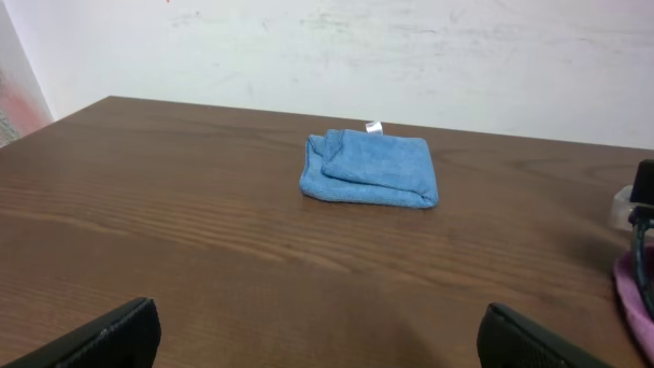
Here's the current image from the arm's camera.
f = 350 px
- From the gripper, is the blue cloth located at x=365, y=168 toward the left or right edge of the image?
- right
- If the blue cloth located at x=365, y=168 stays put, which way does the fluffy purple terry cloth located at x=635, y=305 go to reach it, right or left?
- left
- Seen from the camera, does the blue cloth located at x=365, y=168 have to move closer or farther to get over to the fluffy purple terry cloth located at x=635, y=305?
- closer
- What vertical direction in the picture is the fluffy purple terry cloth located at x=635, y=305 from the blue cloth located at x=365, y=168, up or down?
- down
